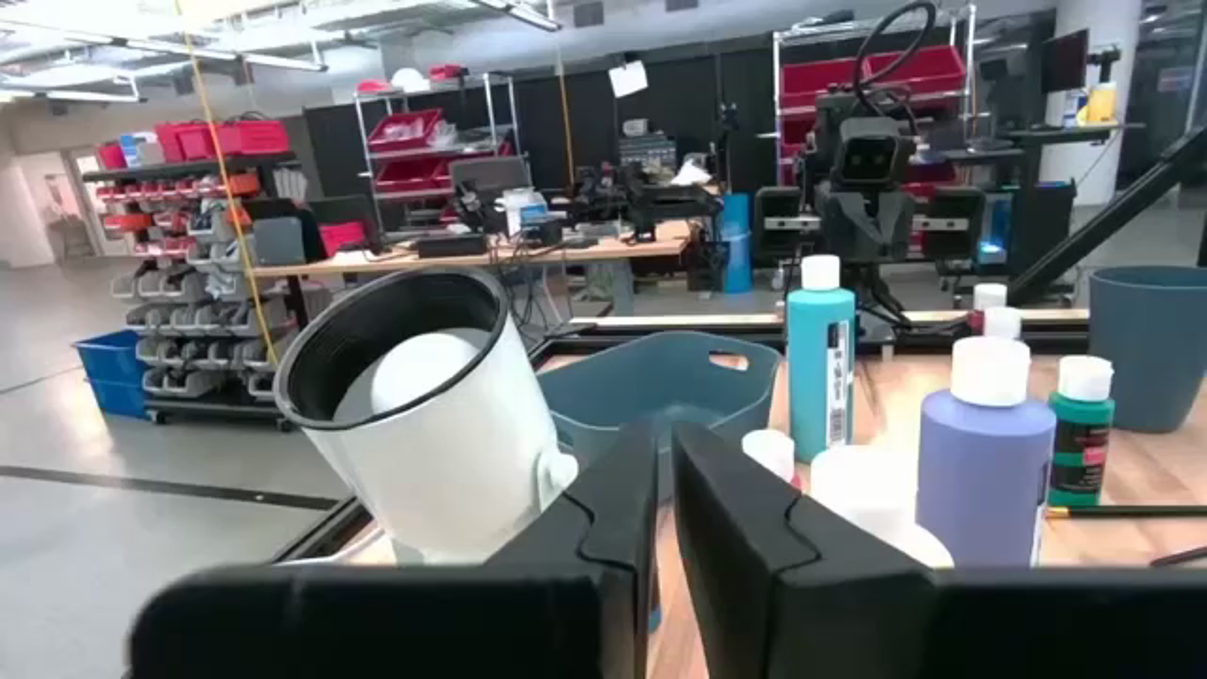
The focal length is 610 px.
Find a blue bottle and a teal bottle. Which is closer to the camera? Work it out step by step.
Blue bottle: pixel (823, 340), depth ≈ 45.6 cm
Teal bottle: pixel (1083, 406), depth ≈ 38.2 cm
Comparison: 38.2 < 45.6
Answer: teal bottle
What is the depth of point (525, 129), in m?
4.896
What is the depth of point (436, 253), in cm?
232.2
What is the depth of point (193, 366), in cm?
289.5
